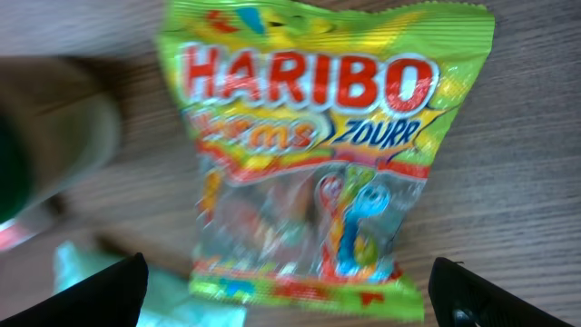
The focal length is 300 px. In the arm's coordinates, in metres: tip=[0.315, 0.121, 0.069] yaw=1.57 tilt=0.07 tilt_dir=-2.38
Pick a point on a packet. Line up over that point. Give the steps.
Packet: pixel (320, 92)
Spot straight below the gripper: (293, 193)
Error right in the picture ~ 0.010 m
Error up in the picture ~ 0.050 m
Picture right, in the arm's axes = (cos(yaw), sin(yaw)) = (cos(1.57), sin(1.57)) = (0.001, 1.000)
Picture up, in the arm's axes = (-sin(yaw), cos(yaw)) = (-1.000, 0.001)
Move = error right * picture right + error up * picture up = 0.010 * (0.001, 1.000) + 0.050 * (-1.000, 0.001) = (-0.050, 0.010) m
New position = tip + move = (0.315, 0.121) + (-0.050, 0.010) = (0.265, 0.131) m
Length of the move = sqrt((-0.050)**2 + 0.010**2) = 0.051 m
Already lined up (within 0.02 m)? 0.051 >= 0.02, so no
